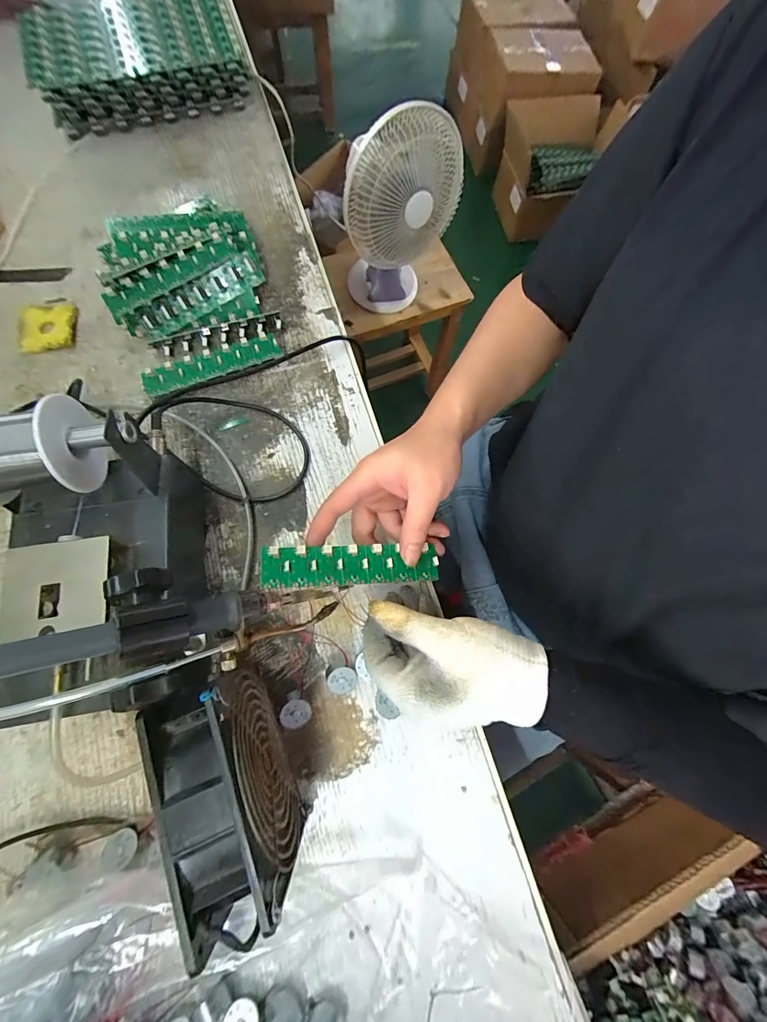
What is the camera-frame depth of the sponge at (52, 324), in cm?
41.0
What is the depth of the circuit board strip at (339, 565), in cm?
29.7
